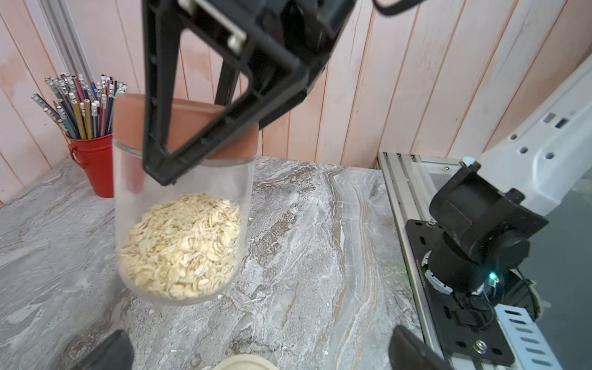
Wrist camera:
### I'm trying to figure out if the oatmeal at x=183, y=248 or the spot at pixel x=21, y=58 is closer to the camera. Which?
the oatmeal at x=183, y=248

### Guess how far the spot at pixel x=333, y=149 is from the lens.
approximately 0.64 m

### Which sits closer to the camera, the spot at pixel x=178, y=323 or the spot at pixel x=66, y=251, in this frame?
the spot at pixel x=178, y=323

### Between the oatmeal at x=183, y=248 and the spot at pixel x=21, y=58, what's the distance?
approximately 0.62 m

### Could you check if the spot at pixel x=7, y=162 is closer to the camera than 0.2 m? Return a boolean.
false

### What depth would a depth sensor at the camera report for the spot at pixel x=537, y=6?
approximately 0.50 m

